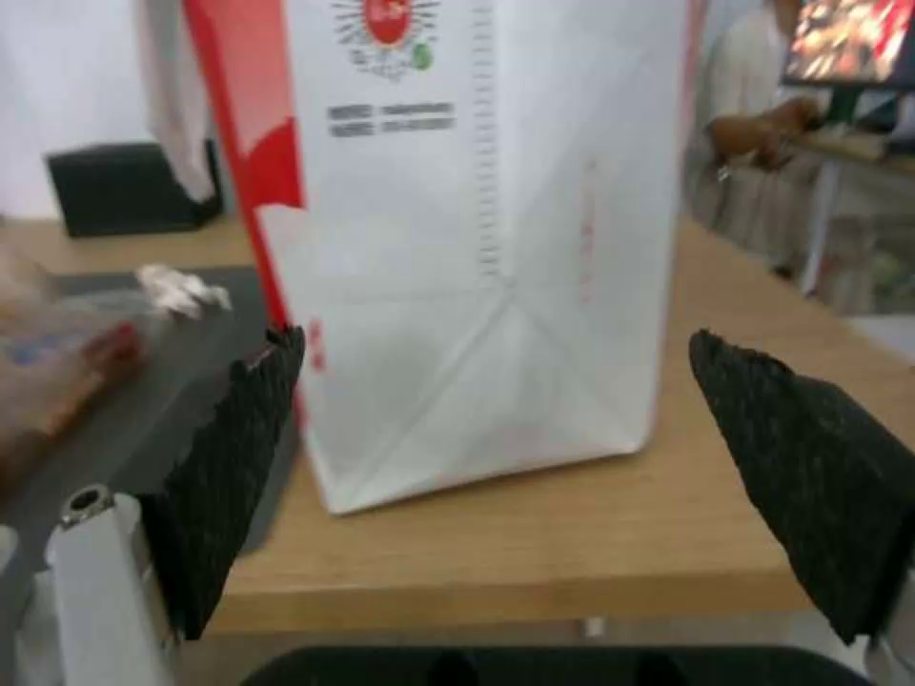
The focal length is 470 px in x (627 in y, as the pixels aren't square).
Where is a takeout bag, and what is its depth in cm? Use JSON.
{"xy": [456, 168], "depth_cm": 22.8}
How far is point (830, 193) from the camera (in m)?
1.266
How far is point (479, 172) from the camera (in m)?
0.230
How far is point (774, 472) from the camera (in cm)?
9.6
